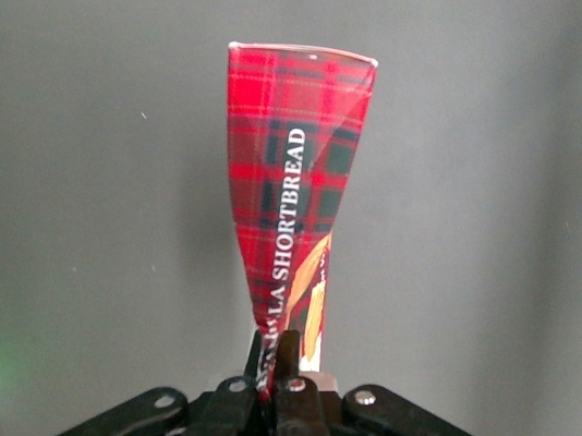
**Question:** Tell me the distance from the camera to point 482,382. Give it in inches. Just the number.
**Answer:** 24.3

**Question:** Please tell me the depth of point 547,112 as seen from the camera. Give it in inches. Just the number.
**Answer:** 21.8

**Question:** I'm wondering how far point 86,63 is from point 482,382. Give it in inches. Just the number.
**Answer:** 28.2

